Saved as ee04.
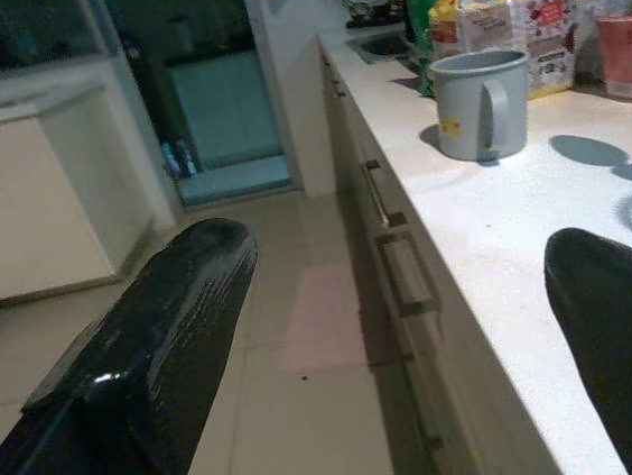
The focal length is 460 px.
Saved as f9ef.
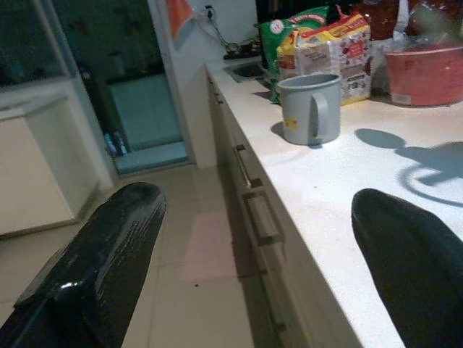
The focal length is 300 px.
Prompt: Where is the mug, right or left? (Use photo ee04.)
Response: right

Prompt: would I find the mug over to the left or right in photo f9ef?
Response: right

